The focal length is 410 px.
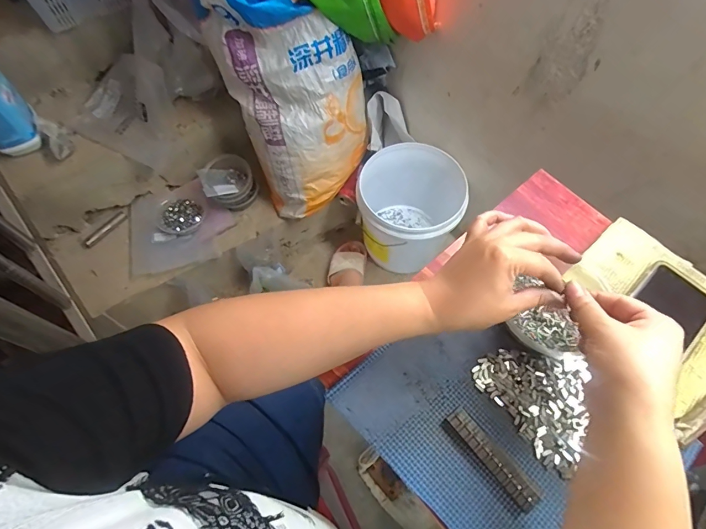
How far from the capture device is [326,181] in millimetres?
1010

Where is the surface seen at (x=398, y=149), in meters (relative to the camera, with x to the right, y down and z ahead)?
(0.115, -0.290, 1.021)

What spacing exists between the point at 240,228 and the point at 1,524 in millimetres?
931

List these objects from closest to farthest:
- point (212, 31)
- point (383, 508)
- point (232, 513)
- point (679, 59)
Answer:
point (232, 513), point (679, 59), point (212, 31), point (383, 508)

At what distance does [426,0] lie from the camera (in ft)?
2.487

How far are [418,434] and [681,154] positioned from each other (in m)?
0.548

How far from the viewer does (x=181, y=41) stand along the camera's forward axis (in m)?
0.921

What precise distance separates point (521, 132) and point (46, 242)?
1171 mm

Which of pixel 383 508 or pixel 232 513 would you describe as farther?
pixel 383 508

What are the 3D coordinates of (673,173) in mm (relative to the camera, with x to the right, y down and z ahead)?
(471, -134, 596)

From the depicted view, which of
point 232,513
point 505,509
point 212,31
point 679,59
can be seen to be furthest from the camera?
point 212,31

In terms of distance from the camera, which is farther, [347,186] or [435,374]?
[347,186]

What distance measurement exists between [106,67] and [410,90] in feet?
2.734

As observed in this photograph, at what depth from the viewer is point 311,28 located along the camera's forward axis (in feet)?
2.581

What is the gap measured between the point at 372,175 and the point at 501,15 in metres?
0.457

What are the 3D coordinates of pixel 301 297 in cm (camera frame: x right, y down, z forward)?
(-4.4, 2.8, 35.1)

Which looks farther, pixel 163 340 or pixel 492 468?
pixel 492 468

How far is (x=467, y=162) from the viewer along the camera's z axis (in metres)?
0.988

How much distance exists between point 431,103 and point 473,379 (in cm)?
80.9

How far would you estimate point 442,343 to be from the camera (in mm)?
427

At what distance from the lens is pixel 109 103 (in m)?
1.058

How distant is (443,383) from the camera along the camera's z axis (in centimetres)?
40.4

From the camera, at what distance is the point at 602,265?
1.537ft
